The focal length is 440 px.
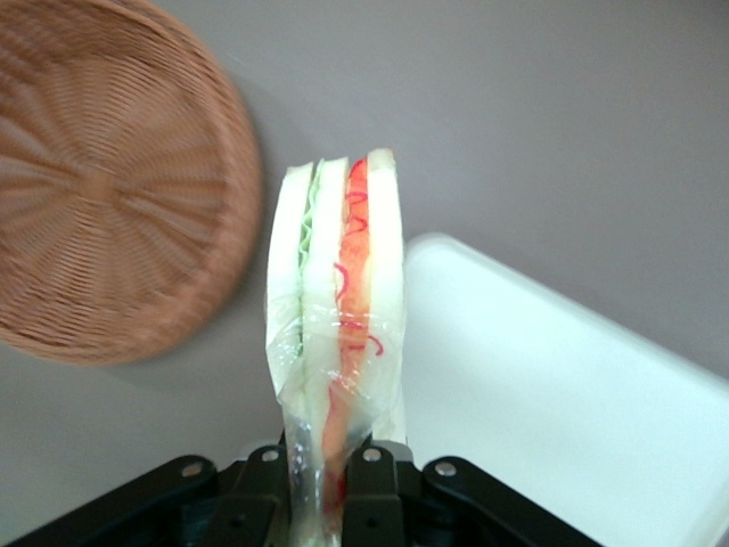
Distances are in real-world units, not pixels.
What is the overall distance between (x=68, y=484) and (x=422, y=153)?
461 mm

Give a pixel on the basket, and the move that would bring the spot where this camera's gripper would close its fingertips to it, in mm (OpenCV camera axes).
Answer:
(108, 184), offset (-213, -136, 219)

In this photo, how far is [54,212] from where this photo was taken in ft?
1.27

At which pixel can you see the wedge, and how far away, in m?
(338, 331), 0.125 m

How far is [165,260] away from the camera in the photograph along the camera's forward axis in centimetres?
38.9

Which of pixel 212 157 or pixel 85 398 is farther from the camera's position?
pixel 85 398

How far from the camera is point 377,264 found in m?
0.13

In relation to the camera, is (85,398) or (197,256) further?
(85,398)

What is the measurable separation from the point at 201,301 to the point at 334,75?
0.22 meters

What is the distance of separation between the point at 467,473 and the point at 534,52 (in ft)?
1.22

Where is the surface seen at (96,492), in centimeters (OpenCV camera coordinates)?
(-26.6, 20.9, 43.0)

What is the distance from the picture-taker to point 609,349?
1.289 feet

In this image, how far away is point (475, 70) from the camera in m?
0.37

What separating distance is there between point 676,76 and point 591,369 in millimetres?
258

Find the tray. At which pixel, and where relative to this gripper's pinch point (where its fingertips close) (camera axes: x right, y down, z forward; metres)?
[547,389], offset (0.175, 0.047, 0.235)

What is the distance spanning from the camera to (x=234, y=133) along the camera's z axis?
1.077 ft

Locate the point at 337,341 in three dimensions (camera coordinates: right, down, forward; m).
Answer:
(-0.008, 0.017, 0.124)

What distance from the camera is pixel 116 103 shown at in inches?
14.60

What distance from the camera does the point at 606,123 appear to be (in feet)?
1.22

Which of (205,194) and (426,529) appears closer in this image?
(426,529)
